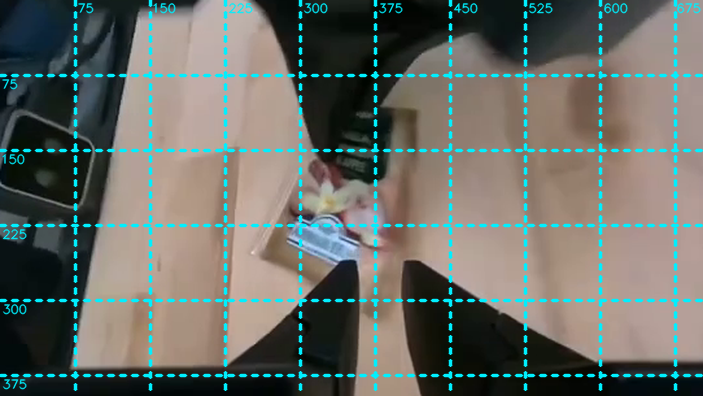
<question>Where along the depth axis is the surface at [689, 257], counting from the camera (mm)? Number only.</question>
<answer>126</answer>
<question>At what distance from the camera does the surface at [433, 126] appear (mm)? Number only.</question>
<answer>173</answer>
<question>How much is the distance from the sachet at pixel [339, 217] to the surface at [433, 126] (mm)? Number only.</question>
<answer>54</answer>
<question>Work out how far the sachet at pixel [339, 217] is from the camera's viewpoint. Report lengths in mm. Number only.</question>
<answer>164</answer>
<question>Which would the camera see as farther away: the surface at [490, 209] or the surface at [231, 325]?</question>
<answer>surface at [231, 325]</answer>
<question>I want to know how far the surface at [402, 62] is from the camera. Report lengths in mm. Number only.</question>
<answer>143</answer>
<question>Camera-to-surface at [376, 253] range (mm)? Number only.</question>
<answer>161</answer>
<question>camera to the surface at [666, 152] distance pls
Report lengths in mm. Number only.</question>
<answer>138</answer>
